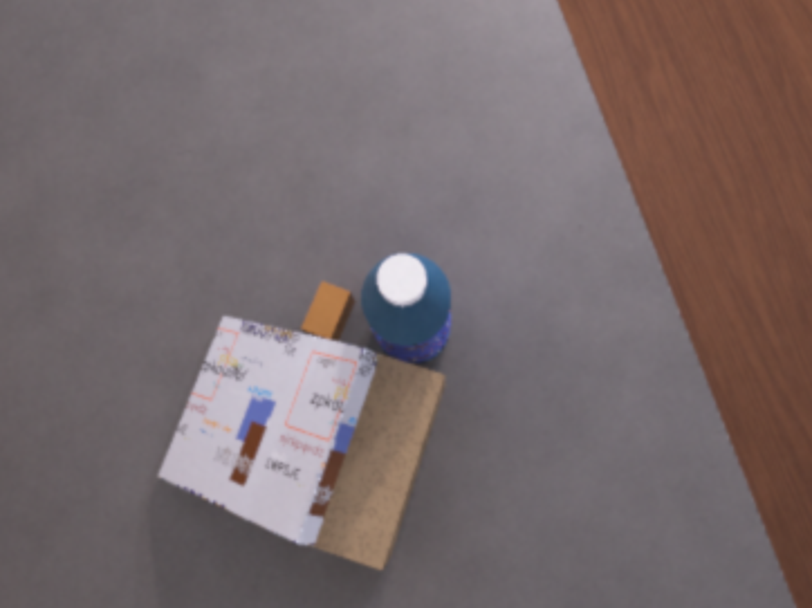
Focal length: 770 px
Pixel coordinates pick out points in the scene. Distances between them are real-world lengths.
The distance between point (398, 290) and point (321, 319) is 158 millimeters.
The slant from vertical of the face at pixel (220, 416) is 55 degrees.
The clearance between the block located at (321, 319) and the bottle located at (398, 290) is 23 millimeters.
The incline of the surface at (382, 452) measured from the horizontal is 0 degrees.
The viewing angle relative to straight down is 12 degrees.
